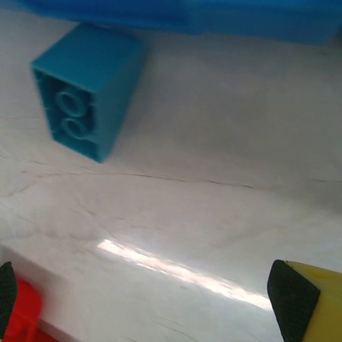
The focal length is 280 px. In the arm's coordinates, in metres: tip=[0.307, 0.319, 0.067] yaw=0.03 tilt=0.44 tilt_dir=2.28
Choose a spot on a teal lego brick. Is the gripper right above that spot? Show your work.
Teal lego brick: at (87, 100)
Where the gripper would land: (171, 227)
Gap right in the picture ≈ -0.030 m
Gap up in the picture ≈ 0.062 m
Picture right, in the arm's axes = (cos(yaw), sin(yaw)) = (cos(0.03), sin(0.03)) = (1.000, 0.030)
Picture up, in the arm's axes = (-sin(yaw), cos(yaw)) = (-0.030, 1.000)
Move = gap right × picture right + gap up × picture up = -0.030 × (1.000, 0.030) + 0.062 × (-0.030, 1.000) = (-0.032, 0.061) m
Goal = tip + move = (0.307, 0.319) + (-0.032, 0.061) = (0.275, 0.380) m
Length of the move = √((-0.032)² + 0.061²) = 0.069 m
Lined up (within 0.02 m)? 0.069 ≥ 0.02, so no
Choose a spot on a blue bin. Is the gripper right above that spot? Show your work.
Blue bin: at (197, 17)
Where the gripper would land: (171, 227)
Gap right in the picture ≈ 0.017 m
Gap up in the picture ≈ 0.085 m
Picture right, in the arm's axes = (cos(yaw), sin(yaw)) = (cos(0.03), sin(0.03)) = (1.000, 0.030)
Picture up, in the arm's axes = (-sin(yaw), cos(yaw)) = (-0.030, 1.000)
Move = gap right × picture right + gap up × picture up = 0.017 × (1.000, 0.030) + 0.085 × (-0.030, 1.000) = (0.014, 0.086) m
Goal = tip + move = (0.307, 0.319) + (0.014, 0.086) = (0.321, 0.405) m
Length of the move = √(0.014² + 0.086²) = 0.087 m
Lined up (within 0.02 m)? 0.087 ≥ 0.02, so no
